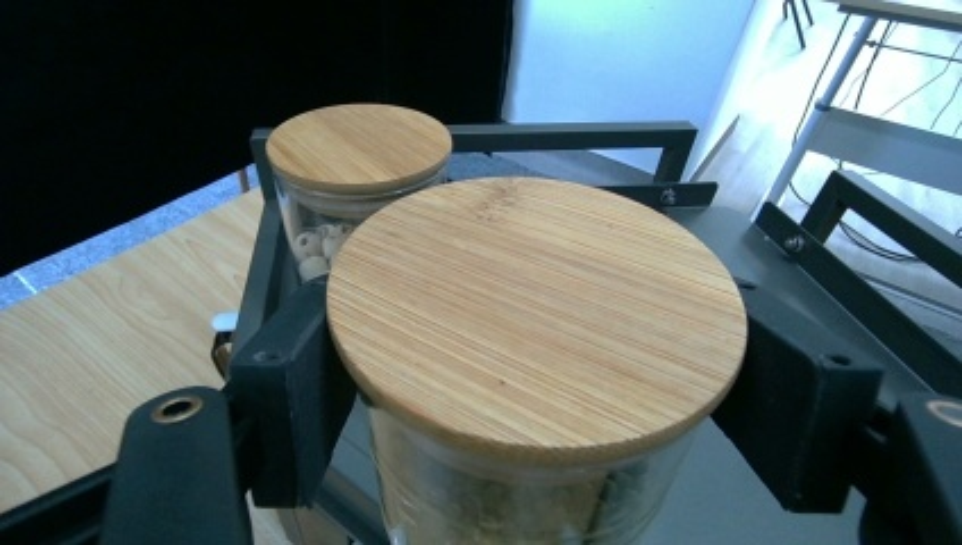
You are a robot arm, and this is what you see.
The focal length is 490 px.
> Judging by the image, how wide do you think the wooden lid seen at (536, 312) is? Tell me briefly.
2.1 inches or so.
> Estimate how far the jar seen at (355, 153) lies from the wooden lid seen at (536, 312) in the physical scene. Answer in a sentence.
They're about 5.1 inches apart.
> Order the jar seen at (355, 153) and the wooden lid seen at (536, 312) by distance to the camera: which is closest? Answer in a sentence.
The wooden lid sits closer.
